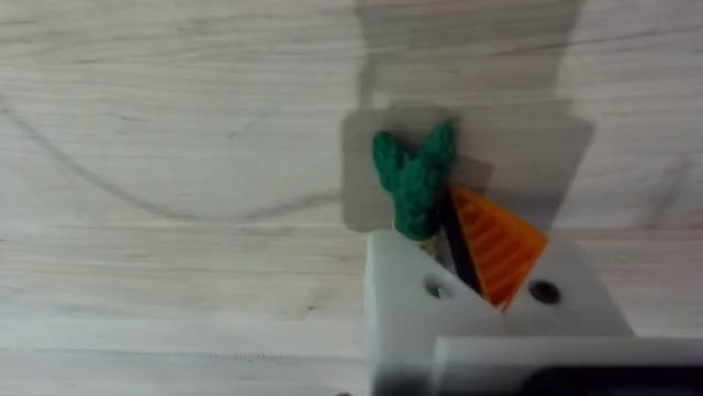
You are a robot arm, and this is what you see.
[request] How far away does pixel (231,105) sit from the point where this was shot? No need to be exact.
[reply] 15 centimetres.
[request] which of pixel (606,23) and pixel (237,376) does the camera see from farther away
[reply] Pixel (237,376).
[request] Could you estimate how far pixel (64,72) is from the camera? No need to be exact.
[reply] 14 centimetres.
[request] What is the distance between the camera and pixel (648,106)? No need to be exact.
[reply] 14 centimetres.
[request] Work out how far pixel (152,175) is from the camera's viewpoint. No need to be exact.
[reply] 17 centimetres.
